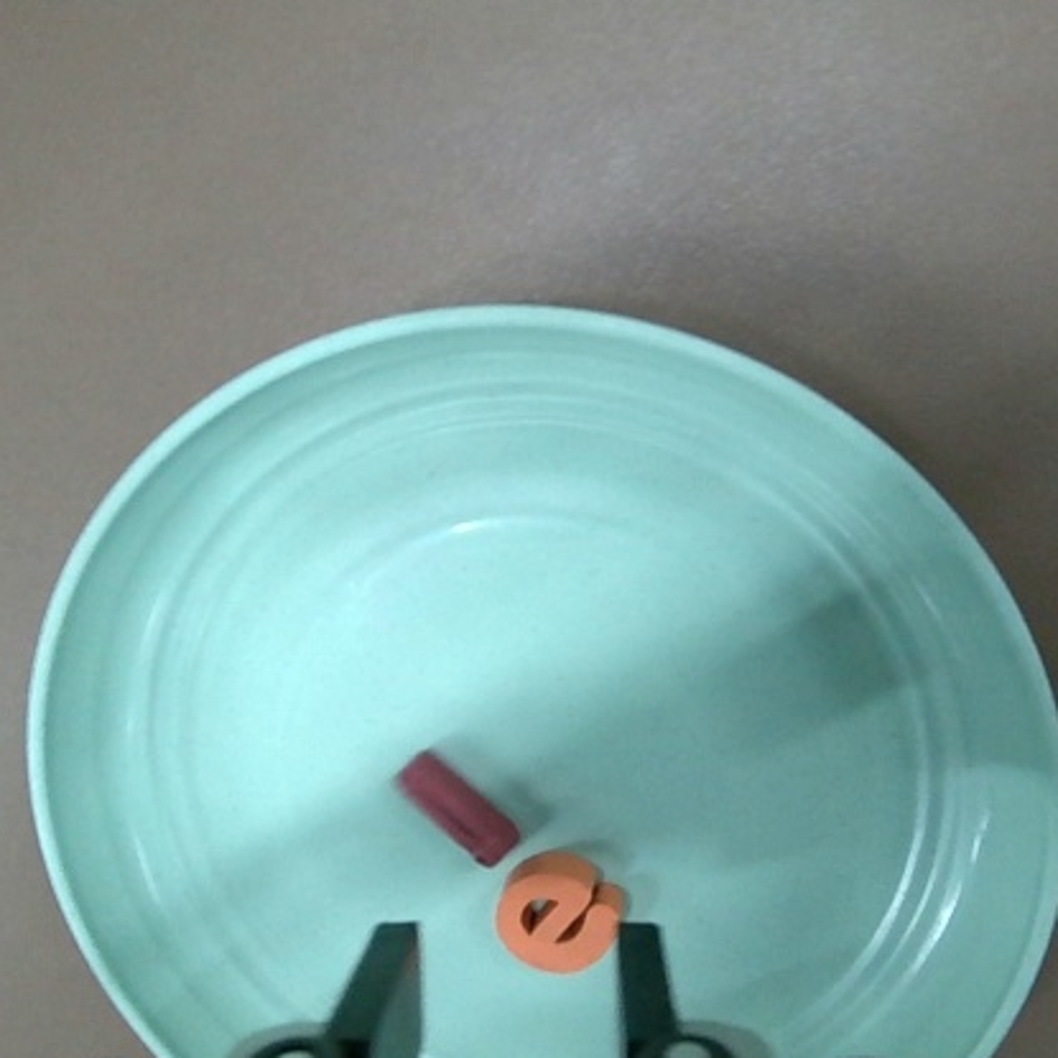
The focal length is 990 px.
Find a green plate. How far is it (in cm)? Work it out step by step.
Position in the image: (240, 567)
Edges: (55, 887), (1014, 607)
Span in the image = sqrt((1014 - 55)**2 + (887 - 607)**2) = 999 px
Actual span ~ 19.0 cm
Depth = focal length * actual span / span in the image = 990 * 19.0 / 999 = 18.8 cm
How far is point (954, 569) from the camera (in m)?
0.163
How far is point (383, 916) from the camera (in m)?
0.217
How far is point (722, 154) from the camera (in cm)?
17.0
